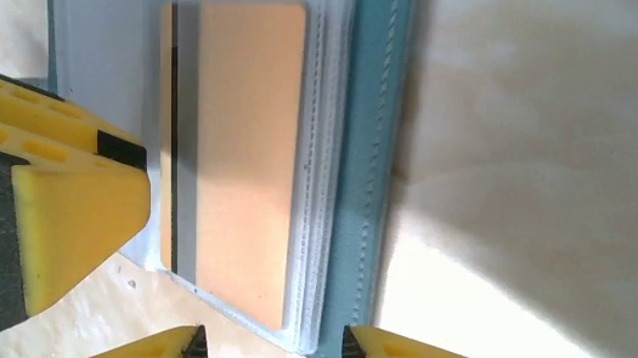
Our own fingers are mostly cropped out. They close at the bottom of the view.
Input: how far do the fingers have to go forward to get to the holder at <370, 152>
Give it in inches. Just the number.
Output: 1.4
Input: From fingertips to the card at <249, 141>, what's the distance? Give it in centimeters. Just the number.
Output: 5.4
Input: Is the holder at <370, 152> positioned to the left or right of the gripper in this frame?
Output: right
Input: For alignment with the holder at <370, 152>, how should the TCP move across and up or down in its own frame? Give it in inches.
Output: 0.9 right / 1.0 up
